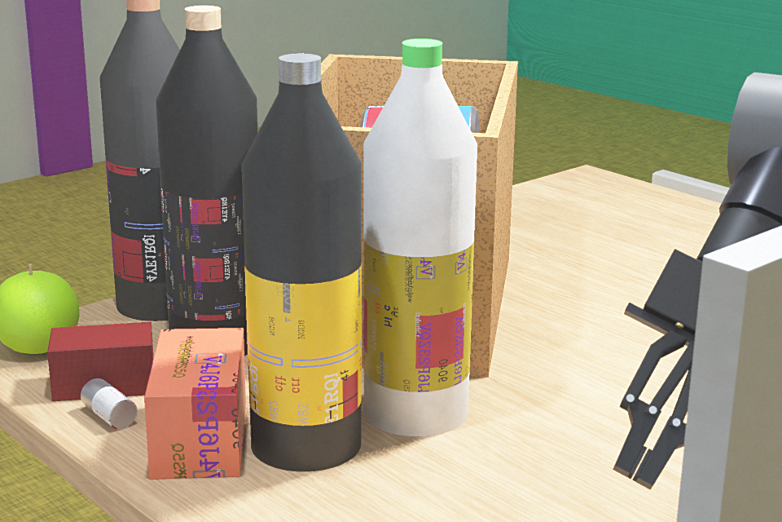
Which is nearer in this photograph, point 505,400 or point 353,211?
point 353,211

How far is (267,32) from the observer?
15.422ft

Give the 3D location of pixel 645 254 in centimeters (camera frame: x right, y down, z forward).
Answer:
(28.5, -0.8, 144.1)

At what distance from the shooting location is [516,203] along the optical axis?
1.605 m

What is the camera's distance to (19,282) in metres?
1.155

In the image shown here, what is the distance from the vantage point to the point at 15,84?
13.320 ft

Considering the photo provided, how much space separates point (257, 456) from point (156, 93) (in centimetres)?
36.6

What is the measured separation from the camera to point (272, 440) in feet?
3.236

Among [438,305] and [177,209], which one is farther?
[177,209]

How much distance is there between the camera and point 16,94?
4.073 meters

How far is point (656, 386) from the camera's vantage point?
113.2 centimetres

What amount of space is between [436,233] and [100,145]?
352.3 cm

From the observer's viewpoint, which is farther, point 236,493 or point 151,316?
point 151,316

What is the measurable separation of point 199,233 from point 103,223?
2.727 m

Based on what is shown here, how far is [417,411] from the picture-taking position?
3.394 feet

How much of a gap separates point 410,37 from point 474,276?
165.48 inches

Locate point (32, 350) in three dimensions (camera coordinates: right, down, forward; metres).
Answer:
(-0.323, 0.080, 1.160)

